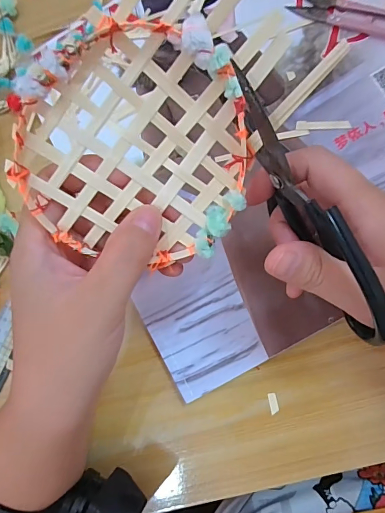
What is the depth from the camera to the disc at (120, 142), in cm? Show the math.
Opposite edges: (154, 17), (154, 269)
Actual size across the view ≈ 11.5 cm
Size in pixels = 269 - 17 = 252 px
Focal length ≈ 370 px
Distance from the camera = focal length · actual size / size in pixels = 370 · 11.5 / 252 = 16.9 cm
